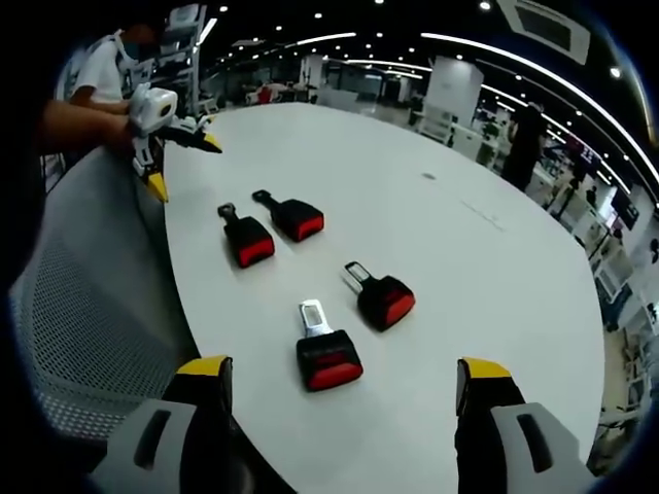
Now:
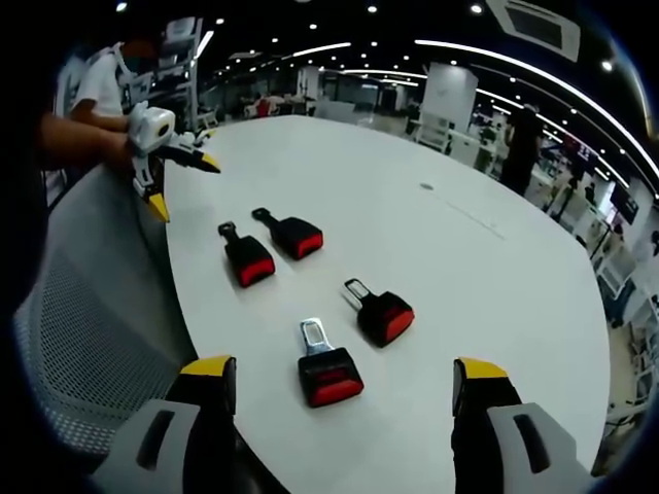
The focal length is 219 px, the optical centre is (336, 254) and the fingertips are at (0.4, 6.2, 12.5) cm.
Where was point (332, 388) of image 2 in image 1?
[330, 372]
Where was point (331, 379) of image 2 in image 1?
[329, 362]
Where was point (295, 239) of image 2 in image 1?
[295, 221]
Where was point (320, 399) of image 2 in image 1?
[318, 383]
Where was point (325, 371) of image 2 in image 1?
[323, 354]
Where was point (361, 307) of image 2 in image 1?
[362, 290]
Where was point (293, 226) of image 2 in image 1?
[295, 208]
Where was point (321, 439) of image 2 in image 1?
[318, 425]
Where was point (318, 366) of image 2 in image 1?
[316, 349]
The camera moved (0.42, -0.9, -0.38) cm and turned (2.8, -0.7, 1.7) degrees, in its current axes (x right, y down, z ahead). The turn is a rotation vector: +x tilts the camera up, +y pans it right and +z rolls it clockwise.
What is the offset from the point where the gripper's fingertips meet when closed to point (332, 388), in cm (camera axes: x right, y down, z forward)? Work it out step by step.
Match in image 1: (330, 372)
Lens distortion: too large to triangulate
Depth: about 16.5 cm
Right of the camera: about -0.4 cm
Down from the camera: about 11.6 cm
Offset = (right, down, depth) - fingertips = (-0.4, 11.6, 16.5) - (0.4, 6.2, 12.5) = (-0.8, 5.4, 4.0) cm
Between the fingers? no
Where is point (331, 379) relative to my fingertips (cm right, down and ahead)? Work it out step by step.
Match in image 1: (329, 362)
Lens distortion: too large to triangulate
Depth: about 16.9 cm
Right of the camera: about -0.4 cm
Down from the camera: about 10.8 cm
Offset = (right, down, depth) - fingertips = (-0.4, 10.8, 16.9) - (0.4, 6.2, 12.5) = (-0.8, 4.6, 4.4) cm
Between the fingers? no
